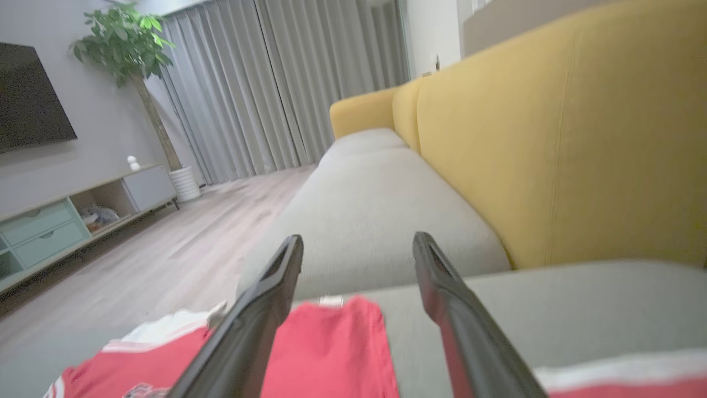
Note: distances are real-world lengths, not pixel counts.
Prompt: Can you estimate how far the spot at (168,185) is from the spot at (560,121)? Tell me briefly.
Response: Around 3.10m, point to point.

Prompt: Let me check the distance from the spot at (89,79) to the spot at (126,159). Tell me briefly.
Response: Best guess: 0.74m.

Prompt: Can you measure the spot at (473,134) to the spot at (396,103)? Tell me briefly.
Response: It comes to 1.67m.

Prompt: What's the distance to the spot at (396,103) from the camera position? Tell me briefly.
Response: 2.14m.

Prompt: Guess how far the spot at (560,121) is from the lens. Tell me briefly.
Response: It's roughly 0.37m from the lens.

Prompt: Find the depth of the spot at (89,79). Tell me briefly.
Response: The spot at (89,79) sits about 2.30m away.

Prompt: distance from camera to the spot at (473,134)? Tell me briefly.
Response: It's 0.64m away.

